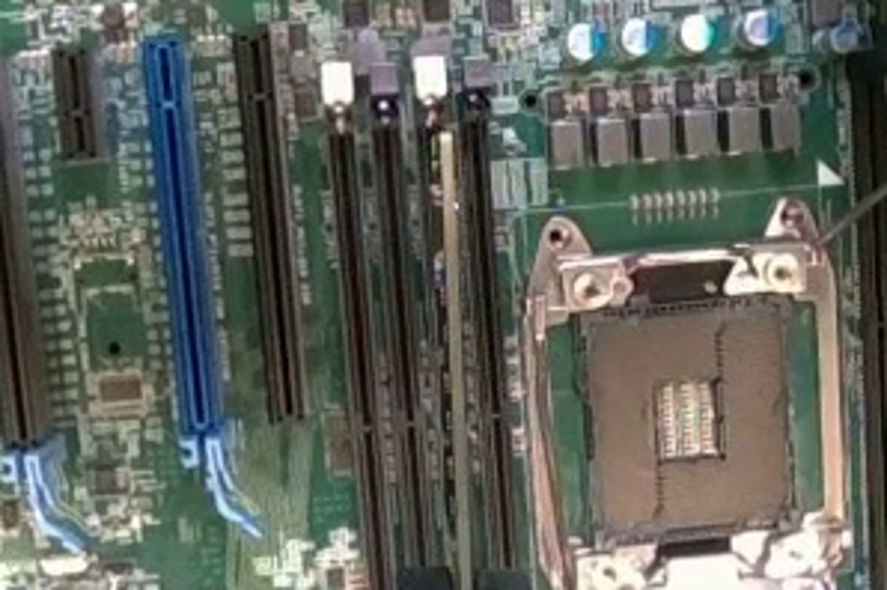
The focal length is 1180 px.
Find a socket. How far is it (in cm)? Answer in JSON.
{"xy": [689, 412], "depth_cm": 28.6}
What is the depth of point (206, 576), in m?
0.29
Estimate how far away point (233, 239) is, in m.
0.28
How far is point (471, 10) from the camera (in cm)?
27.6
